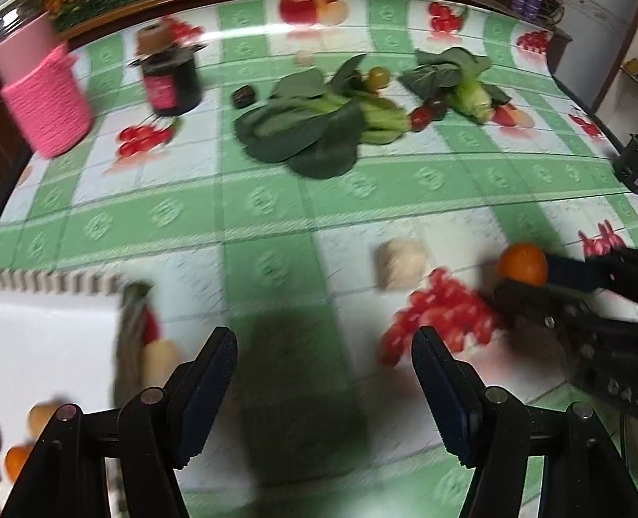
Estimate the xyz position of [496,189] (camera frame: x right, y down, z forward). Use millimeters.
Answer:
(146, -57, 230)

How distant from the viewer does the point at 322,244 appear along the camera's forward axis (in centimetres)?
19.5

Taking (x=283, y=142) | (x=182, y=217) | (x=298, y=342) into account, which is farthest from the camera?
(x=283, y=142)

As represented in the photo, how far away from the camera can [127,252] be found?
0.610 feet

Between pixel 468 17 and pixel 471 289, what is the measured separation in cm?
42.8

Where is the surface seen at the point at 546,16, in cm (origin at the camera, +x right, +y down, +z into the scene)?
(106.7, -112.5, 87.4)

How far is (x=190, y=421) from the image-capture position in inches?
2.75

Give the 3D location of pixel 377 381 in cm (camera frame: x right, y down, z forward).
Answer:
(3.0, 6.3, 15.5)

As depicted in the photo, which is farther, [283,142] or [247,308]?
[283,142]

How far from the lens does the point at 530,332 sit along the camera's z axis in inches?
6.63

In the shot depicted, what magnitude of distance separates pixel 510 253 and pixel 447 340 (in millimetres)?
61

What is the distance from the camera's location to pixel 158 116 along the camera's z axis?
265 millimetres

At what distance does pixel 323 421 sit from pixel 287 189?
15.0cm

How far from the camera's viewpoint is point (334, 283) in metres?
0.18

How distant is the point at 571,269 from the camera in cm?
14.2

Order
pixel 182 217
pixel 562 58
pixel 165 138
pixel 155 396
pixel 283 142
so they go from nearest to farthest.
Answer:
pixel 155 396
pixel 182 217
pixel 283 142
pixel 165 138
pixel 562 58

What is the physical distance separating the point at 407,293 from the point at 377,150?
124mm

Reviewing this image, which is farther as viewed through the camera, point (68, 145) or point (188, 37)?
point (188, 37)

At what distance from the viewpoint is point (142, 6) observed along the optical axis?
627 millimetres

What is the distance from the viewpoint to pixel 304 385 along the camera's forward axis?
152 mm

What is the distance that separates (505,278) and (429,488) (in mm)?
117

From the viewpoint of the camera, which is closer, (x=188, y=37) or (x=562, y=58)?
(x=188, y=37)

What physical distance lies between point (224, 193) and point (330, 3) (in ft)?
1.02
